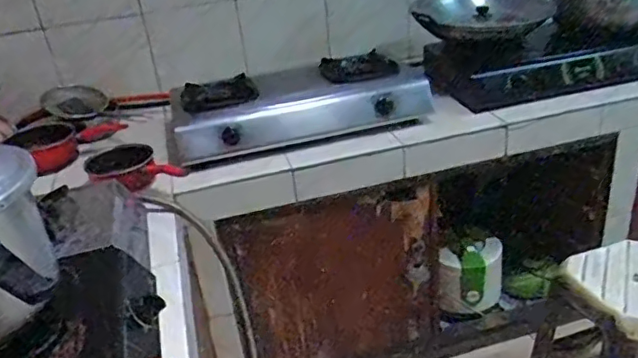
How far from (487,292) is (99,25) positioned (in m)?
1.431

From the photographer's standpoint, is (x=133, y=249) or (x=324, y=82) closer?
(x=133, y=249)

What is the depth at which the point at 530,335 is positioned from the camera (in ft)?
5.903

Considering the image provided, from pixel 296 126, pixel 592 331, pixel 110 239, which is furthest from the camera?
pixel 592 331

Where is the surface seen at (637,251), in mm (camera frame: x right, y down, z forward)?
(741, 169, 1358)

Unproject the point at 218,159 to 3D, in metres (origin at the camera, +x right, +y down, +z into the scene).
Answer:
(-0.241, -0.047, 1.403)

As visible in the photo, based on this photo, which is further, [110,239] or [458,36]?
[458,36]

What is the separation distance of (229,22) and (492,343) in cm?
132.7

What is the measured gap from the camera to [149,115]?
1.688m

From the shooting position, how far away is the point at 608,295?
1338 mm

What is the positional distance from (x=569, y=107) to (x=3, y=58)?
1.529 metres

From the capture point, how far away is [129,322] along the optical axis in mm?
855

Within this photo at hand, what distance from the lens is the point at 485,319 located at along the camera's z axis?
5.954ft

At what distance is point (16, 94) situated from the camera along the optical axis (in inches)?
64.59

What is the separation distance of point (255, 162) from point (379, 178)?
1.018 ft

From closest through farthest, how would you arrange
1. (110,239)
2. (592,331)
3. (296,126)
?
(110,239) → (296,126) → (592,331)

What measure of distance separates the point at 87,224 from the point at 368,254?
780 millimetres

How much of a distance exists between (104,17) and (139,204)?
0.775 m

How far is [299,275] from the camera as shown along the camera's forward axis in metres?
1.590

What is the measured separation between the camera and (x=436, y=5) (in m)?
1.657

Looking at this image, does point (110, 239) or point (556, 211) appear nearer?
point (110, 239)

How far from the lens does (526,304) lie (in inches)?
71.96

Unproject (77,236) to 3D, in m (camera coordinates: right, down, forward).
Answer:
(-0.422, 0.100, 1.020)
